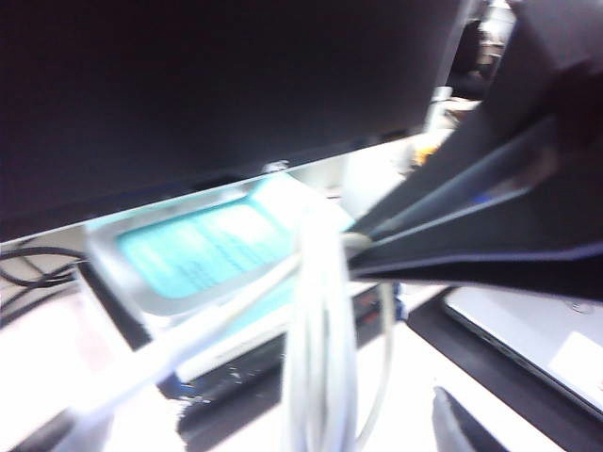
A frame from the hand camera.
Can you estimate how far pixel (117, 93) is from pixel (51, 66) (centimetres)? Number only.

3.7

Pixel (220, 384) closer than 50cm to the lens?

yes

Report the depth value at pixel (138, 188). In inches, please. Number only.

11.7

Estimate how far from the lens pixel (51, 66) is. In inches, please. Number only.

8.7

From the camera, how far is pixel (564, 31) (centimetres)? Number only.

9.4

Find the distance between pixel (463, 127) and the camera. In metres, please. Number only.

0.113

